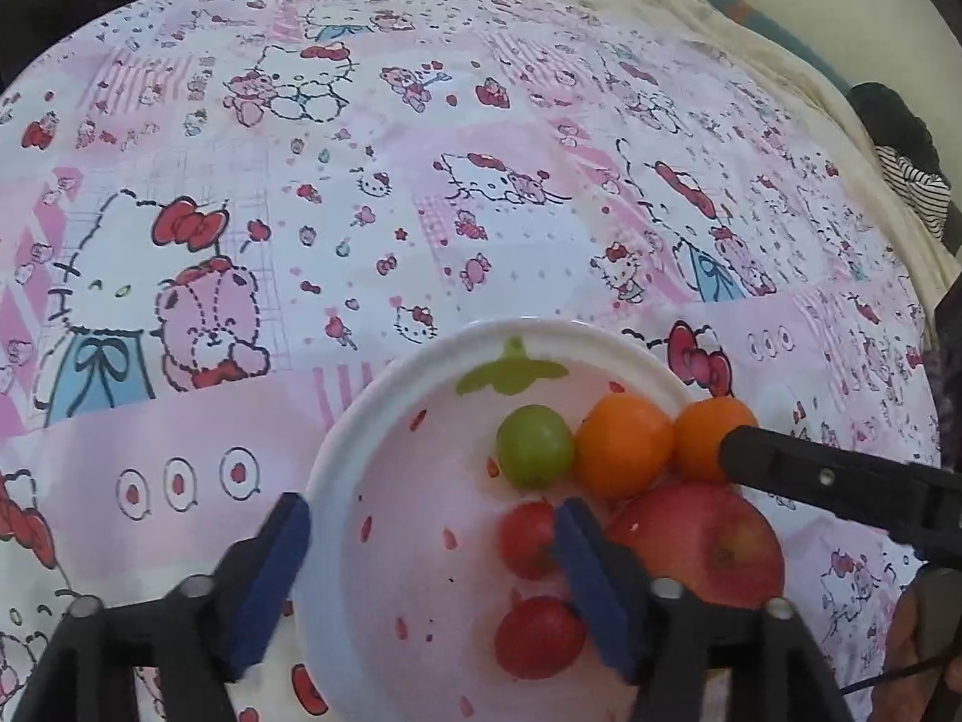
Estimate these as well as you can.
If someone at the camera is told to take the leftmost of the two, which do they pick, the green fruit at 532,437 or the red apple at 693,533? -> The green fruit
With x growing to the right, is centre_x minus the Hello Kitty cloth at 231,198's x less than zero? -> No
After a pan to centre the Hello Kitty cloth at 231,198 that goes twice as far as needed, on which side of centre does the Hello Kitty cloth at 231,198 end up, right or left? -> Right
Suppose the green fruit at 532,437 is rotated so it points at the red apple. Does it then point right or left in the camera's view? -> Right
